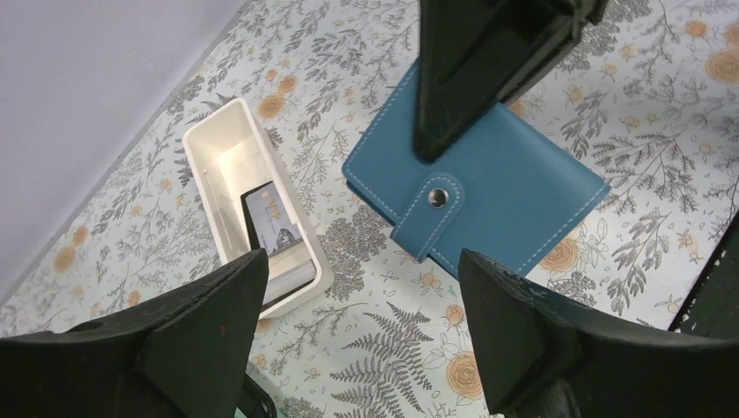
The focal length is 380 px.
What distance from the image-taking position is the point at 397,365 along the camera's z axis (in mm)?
374

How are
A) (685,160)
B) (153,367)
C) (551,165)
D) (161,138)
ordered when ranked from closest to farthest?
(153,367) → (551,165) → (685,160) → (161,138)

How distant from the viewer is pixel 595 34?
0.430 meters

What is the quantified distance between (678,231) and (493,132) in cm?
29.5

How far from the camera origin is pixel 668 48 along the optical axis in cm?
40.0

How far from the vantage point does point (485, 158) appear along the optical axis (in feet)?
0.554

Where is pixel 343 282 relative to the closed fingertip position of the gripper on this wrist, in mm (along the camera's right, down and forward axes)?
(-29, 59, 270)

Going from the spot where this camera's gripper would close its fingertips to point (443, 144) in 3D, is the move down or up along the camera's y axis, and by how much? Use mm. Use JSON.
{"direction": "up", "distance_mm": 50}

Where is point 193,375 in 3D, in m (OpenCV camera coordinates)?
(-0.040, 0.037, 0.084)

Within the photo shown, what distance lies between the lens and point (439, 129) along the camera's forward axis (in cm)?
17.0

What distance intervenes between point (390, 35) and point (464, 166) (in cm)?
41.0

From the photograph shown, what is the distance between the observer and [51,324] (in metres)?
0.522

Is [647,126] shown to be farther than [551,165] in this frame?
Yes

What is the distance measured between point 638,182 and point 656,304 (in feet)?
0.386

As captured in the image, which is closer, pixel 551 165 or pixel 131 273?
pixel 551 165

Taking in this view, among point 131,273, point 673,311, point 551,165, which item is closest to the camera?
point 551,165

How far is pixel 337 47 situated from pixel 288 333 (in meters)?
0.395

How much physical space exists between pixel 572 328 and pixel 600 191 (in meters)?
0.105

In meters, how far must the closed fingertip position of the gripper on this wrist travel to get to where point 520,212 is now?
0.074

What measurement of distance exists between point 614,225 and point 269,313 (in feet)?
1.137

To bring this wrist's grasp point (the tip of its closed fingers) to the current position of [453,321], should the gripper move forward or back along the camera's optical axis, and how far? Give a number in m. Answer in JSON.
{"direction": "forward", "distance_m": 0.224}

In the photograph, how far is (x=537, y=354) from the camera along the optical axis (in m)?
0.081

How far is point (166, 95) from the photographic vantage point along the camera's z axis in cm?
61.2

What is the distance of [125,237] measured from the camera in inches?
21.08

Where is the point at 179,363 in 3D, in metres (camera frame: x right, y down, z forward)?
(-0.040, 0.031, 0.078)

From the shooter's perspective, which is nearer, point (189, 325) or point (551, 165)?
point (189, 325)

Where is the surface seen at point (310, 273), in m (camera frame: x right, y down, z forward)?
(-0.060, 0.059, 0.371)
